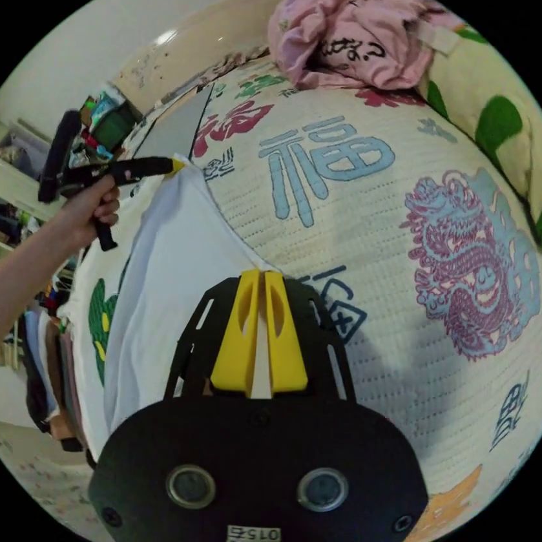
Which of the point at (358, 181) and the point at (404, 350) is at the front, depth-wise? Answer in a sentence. Pretty sure it's the point at (404, 350).
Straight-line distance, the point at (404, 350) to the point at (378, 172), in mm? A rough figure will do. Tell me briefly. Approximately 255 millimeters.
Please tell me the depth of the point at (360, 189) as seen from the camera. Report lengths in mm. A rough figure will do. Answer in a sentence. That's 242 millimeters.
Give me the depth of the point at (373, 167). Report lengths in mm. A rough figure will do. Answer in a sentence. I'd say 243 millimeters.
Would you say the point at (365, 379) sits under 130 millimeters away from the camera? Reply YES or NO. NO
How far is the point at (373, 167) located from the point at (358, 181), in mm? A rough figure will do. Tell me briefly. Roughly 42 millimeters in a straight line.
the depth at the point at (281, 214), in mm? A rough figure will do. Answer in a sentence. The camera is 280 millimeters from the point at (281, 214).
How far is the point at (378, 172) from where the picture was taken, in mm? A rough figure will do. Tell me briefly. 238 millimeters, roughly.
